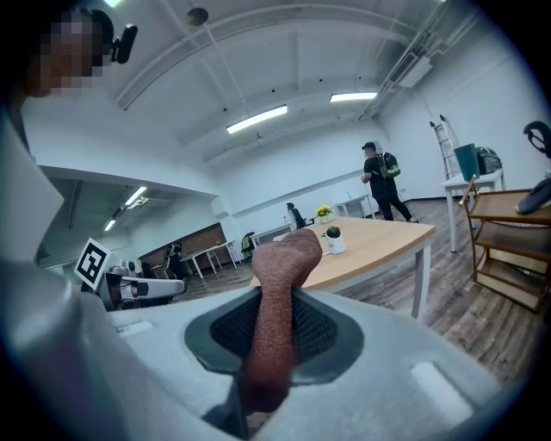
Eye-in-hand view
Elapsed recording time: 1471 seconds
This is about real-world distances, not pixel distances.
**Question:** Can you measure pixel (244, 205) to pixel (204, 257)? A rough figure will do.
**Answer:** 2.3m.

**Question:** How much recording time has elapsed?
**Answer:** 1471 seconds

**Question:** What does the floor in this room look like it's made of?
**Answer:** It looks like wood or wood-effect planks.

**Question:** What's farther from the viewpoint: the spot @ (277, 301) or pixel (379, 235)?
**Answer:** Pixel (379, 235).

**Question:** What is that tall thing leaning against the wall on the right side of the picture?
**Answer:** A ladder

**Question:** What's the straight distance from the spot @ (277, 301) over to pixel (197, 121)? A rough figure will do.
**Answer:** 3.4m.

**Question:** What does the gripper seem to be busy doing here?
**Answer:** It seems to be holding a reddish-brown object near a wooden-topped table.

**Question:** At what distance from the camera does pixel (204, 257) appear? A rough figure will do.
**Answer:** 4.0m.

